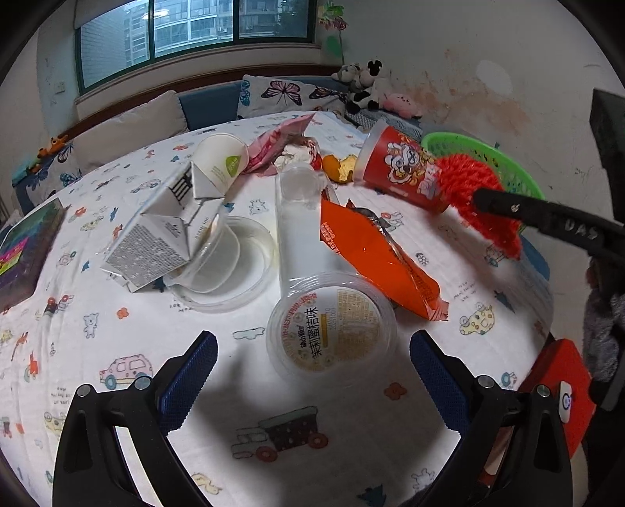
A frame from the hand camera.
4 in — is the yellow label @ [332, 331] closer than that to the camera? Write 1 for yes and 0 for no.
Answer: 0
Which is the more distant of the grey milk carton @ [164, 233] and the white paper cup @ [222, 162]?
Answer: The white paper cup.
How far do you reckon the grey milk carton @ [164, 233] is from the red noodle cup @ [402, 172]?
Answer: 9 in.
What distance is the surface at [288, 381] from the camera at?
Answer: 5 in.
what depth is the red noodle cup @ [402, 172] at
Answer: 9 in.
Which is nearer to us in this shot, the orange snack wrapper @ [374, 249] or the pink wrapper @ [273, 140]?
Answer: The orange snack wrapper.
